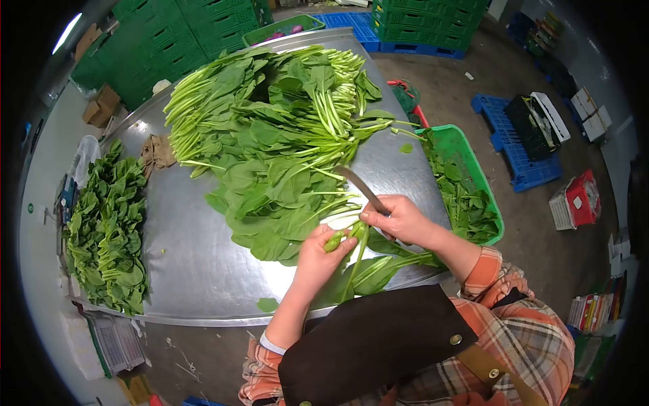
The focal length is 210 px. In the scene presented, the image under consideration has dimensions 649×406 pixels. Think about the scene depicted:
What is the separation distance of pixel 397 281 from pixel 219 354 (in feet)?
5.302

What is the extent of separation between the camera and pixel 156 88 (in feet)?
3.991

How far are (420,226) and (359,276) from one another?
23.7cm

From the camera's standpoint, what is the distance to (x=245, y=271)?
1.655 feet

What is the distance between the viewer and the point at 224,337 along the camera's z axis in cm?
113.1

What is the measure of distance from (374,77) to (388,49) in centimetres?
168.8

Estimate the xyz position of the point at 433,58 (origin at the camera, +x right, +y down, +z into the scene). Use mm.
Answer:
(1177, -1667, 1661)

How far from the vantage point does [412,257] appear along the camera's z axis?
47.5 centimetres

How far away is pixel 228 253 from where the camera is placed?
51.9 cm

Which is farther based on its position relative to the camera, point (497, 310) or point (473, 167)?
point (473, 167)

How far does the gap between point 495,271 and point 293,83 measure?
0.576 m

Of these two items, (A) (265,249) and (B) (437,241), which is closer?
(B) (437,241)

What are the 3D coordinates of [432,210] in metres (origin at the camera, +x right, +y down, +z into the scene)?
(0.278, 0.010, 0.512)

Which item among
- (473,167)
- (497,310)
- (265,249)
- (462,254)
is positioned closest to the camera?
(497,310)

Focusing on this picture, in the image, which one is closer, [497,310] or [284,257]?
[497,310]

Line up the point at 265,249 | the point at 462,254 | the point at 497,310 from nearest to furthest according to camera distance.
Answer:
the point at 497,310 → the point at 462,254 → the point at 265,249

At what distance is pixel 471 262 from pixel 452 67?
2475 millimetres

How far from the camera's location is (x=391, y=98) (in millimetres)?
618

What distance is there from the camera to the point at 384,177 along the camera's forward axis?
54.5 centimetres

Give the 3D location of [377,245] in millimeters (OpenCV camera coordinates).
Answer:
(116, 93, 487)

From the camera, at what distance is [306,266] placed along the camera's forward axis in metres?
0.295

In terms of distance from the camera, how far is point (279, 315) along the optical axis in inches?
11.14

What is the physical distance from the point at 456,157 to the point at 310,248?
39.81 inches
